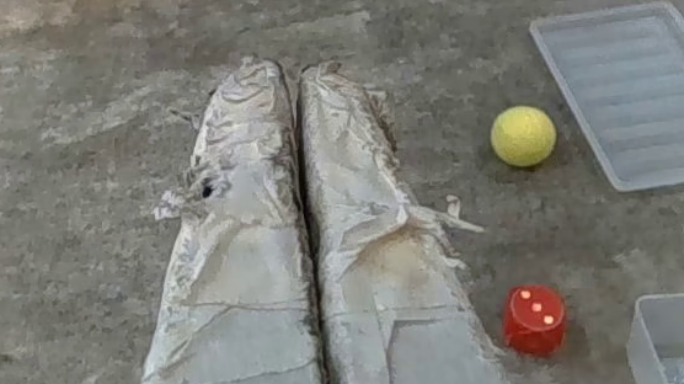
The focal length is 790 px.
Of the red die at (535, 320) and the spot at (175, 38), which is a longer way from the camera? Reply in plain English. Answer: Looking at the red die at (535, 320) and the spot at (175, 38), the one further back is the spot at (175, 38).
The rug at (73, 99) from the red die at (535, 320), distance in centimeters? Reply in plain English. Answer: The real-world distance between the rug at (73, 99) and the red die at (535, 320) is approximately 60.7 centimeters.
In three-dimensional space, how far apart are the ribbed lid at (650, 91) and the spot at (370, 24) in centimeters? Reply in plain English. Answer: Straight-line distance, the ribbed lid at (650, 91) to the spot at (370, 24): 34.1 centimeters.
